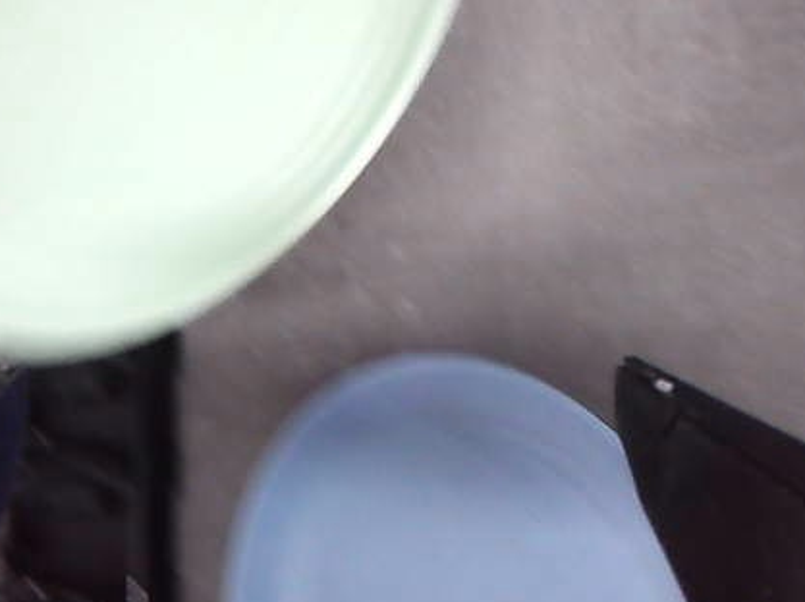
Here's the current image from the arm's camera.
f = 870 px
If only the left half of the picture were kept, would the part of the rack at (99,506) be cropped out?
no
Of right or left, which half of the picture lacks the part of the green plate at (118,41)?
right
